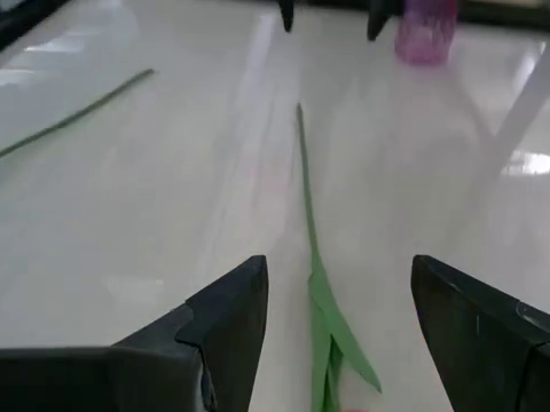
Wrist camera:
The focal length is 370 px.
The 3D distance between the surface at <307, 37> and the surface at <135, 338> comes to 49.3 centimeters.
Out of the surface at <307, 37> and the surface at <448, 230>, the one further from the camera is the surface at <307, 37>.
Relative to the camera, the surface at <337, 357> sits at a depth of 21.5 centimeters.
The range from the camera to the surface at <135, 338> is 6.3 centimeters.
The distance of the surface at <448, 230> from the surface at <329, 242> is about 9.6 centimeters.
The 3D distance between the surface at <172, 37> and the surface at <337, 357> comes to 42.8 centimeters.
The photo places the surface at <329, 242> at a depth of 27.1 centimeters.
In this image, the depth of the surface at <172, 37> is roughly 47.3 centimeters.
